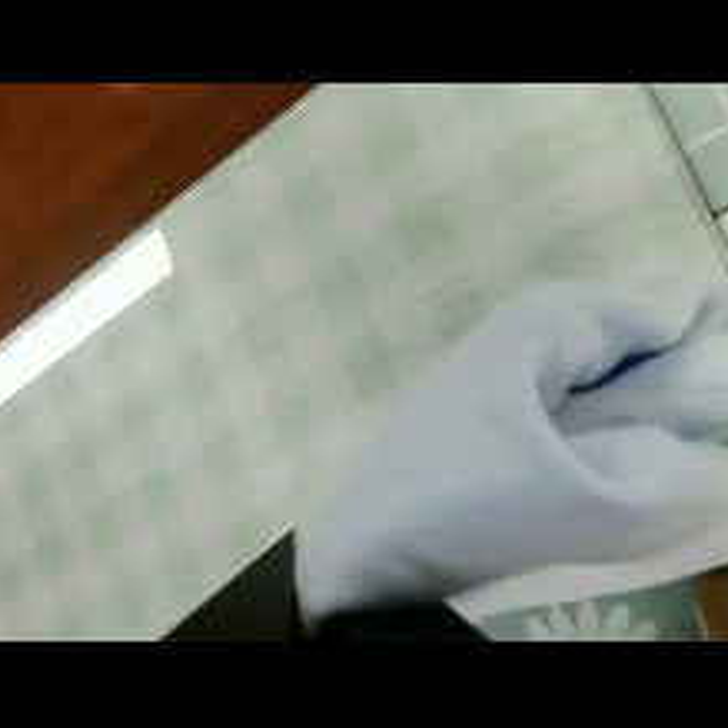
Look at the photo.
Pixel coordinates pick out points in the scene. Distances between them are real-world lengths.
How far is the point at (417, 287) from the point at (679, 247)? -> 180 mm
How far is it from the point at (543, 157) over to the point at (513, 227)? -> 51 mm
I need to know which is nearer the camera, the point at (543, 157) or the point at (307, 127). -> The point at (543, 157)
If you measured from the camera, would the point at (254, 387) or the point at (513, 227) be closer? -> The point at (513, 227)
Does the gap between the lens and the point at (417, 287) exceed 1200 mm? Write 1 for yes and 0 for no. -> 0
